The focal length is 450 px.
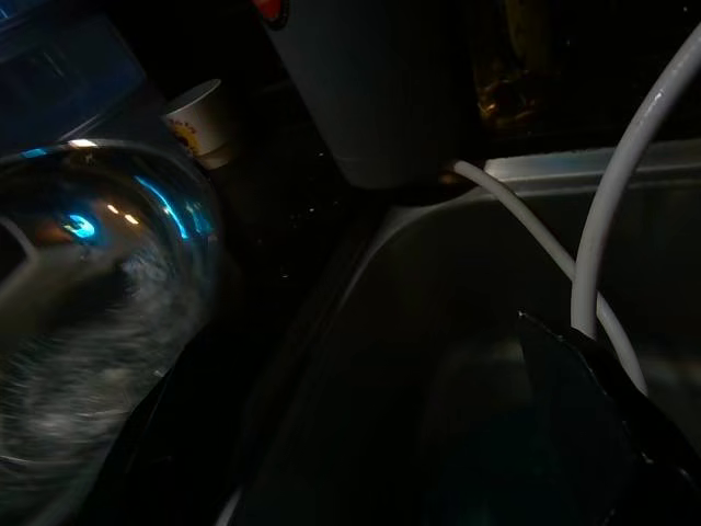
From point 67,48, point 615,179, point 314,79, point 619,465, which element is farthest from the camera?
point 67,48

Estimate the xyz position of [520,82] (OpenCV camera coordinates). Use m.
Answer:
(0.127, -0.126, 0.327)

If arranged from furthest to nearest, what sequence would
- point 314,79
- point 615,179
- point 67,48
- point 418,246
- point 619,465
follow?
point 67,48 > point 418,246 > point 314,79 > point 615,179 > point 619,465

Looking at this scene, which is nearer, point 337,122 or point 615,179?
point 615,179

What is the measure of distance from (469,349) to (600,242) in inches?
9.09

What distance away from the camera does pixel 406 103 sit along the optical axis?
0.314 metres

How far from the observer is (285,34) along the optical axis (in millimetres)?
293

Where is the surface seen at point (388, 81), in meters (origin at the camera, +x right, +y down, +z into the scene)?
(0.027, -0.116, 0.301)

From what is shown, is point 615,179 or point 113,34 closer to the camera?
point 615,179

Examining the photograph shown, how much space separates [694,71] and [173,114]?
482 millimetres

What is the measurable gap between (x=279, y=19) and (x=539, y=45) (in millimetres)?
188

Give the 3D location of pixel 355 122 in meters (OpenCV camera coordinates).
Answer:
(0.005, -0.096, 0.325)

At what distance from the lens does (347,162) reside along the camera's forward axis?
0.362 m

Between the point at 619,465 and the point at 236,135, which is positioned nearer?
the point at 619,465

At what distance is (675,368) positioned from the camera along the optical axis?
357mm

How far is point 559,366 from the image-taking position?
8.6cm

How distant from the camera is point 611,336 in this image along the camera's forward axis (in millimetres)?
275

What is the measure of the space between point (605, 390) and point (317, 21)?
0.271 m

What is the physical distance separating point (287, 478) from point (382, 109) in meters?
0.256

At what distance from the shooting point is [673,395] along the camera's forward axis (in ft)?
1.153

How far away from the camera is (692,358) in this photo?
0.352m

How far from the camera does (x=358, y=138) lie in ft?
1.098

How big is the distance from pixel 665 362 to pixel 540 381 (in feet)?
1.158
